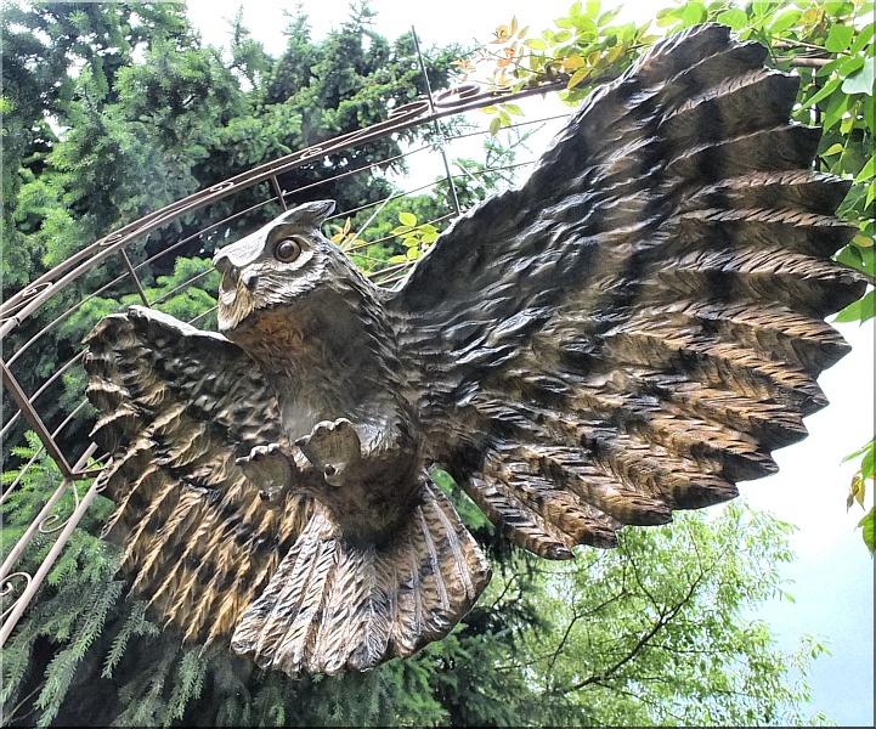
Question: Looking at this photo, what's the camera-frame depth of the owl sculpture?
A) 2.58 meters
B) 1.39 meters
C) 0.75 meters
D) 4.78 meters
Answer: B) 1.39 meters

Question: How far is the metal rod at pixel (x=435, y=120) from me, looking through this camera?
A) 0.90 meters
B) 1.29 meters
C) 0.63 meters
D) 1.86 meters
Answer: D) 1.86 meters

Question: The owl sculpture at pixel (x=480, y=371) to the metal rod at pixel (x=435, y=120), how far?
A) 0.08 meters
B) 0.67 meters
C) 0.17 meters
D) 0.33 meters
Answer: B) 0.67 meters

